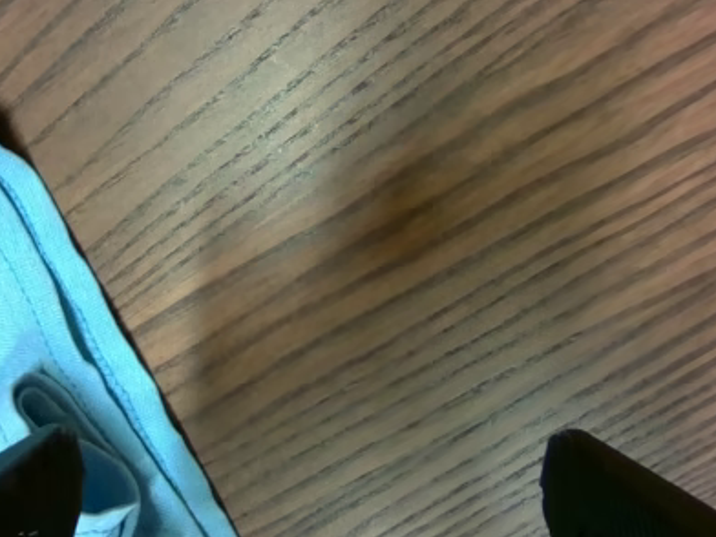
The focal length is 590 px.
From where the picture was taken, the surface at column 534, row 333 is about 0.16 m away.
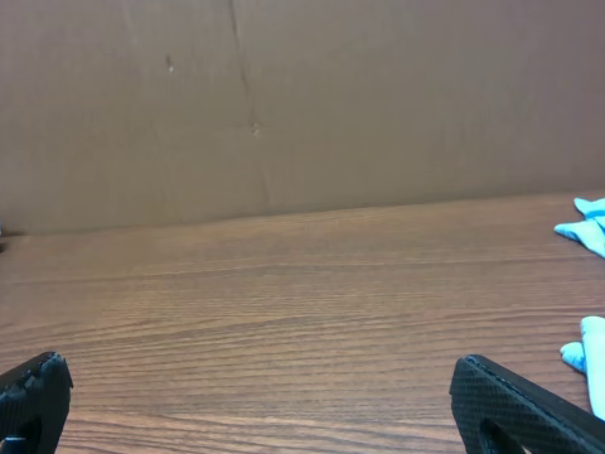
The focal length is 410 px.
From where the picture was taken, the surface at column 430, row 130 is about 0.59 m away.
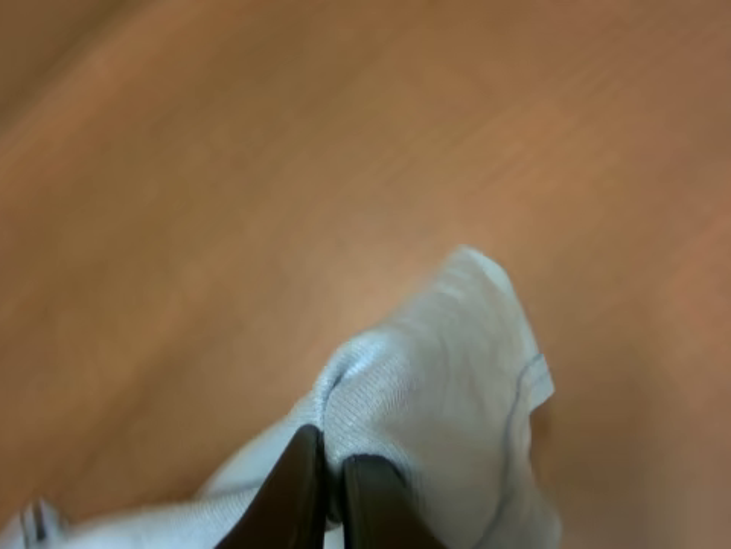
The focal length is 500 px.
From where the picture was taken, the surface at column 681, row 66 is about 0.28 m away.
